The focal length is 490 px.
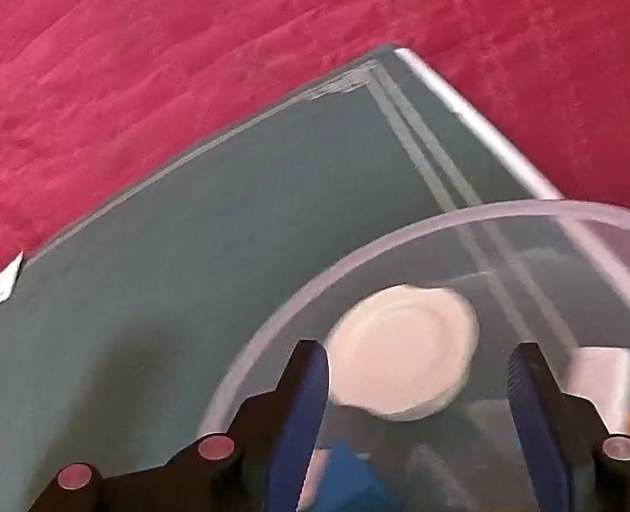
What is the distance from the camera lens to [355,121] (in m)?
0.44

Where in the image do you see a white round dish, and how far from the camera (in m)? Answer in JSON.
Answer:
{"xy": [406, 347], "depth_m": 0.200}

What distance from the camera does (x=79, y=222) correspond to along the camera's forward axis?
672 mm

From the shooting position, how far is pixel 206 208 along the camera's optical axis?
1.514ft

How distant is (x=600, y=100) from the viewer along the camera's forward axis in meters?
0.65

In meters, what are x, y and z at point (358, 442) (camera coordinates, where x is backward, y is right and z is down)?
(-0.200, 0.016, 0.080)

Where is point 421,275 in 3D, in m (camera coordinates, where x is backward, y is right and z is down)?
(-0.231, 0.051, 0.009)

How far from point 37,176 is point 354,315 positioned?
0.65 meters

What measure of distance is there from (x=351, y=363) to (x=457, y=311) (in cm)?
5.0

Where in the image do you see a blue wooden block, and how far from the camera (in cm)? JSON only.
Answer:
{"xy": [350, 499], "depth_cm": 15.0}

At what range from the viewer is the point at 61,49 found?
0.58m

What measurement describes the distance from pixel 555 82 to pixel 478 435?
0.64 meters

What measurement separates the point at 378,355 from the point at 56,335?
37.5cm

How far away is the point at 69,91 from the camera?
2.012 feet

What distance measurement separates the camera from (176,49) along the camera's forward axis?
59.8 cm

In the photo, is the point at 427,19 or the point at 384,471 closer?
the point at 384,471

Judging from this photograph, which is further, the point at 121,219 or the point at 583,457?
the point at 121,219

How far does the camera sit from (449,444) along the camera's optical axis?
0.581ft

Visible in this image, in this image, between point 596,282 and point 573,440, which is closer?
point 573,440
